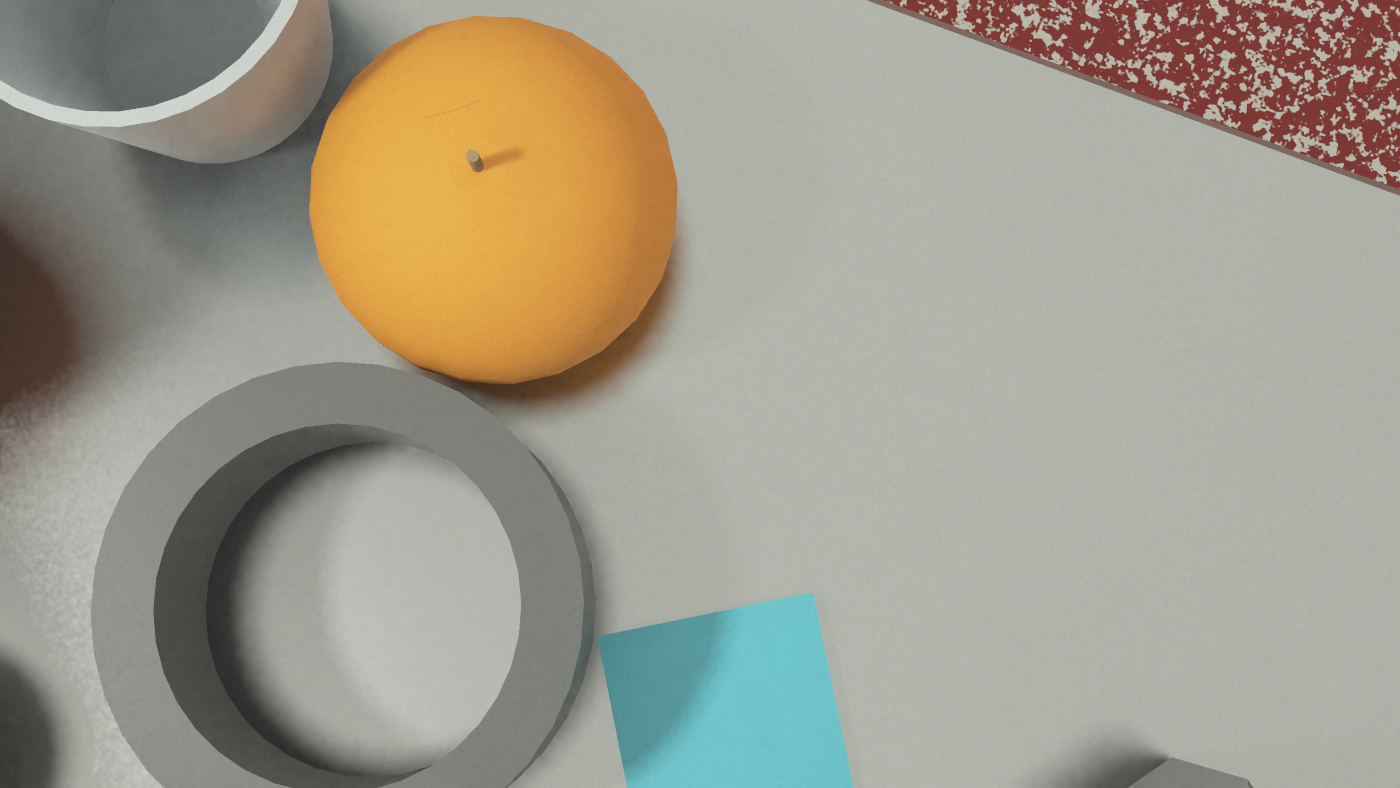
Give me the direct distance from the point at (609, 608) to the point at (791, 501). Answer in cm. Just the number. 4.8
Report the depth value at the point at (1218, 203). Answer in cm. Just the number. 51.5
Depth reading at the point at (160, 139) in cm? Just the number. 45.4
